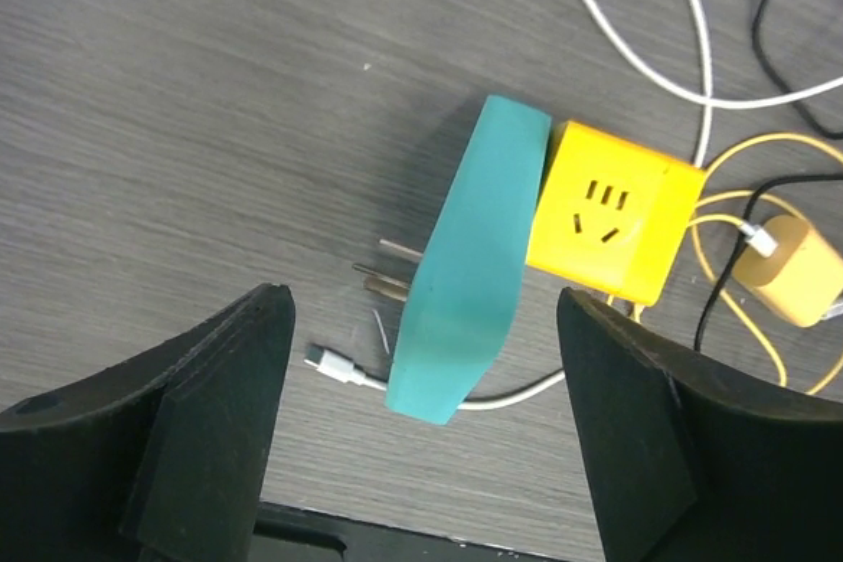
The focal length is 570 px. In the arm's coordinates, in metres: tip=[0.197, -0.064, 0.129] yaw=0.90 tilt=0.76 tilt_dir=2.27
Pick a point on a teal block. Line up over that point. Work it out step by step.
Teal block: at (461, 303)
Spot straight below the gripper: (378, 236)
Error right in the picture ≈ 0.017 m
Error up in the picture ≈ -0.008 m
Picture right, in the arm's axes = (cos(yaw), sin(yaw)) = (cos(0.90), sin(0.90)) = (0.622, 0.783)
Picture up, in the arm's axes = (-sin(yaw), cos(yaw)) = (-0.783, 0.622)
Move = error right × picture right + error up × picture up = 0.017 × (0.622, 0.783) + (-0.008) × (-0.783, 0.622) = (0.017, 0.008) m
Goal = tip + move = (0.197, -0.064) + (0.017, 0.008) = (0.214, -0.056) m
Length of the move = √(0.017² + 0.008²) = 0.019 m
Already lined up (within 0.02 m)? 0.019 < 0.02, so yes
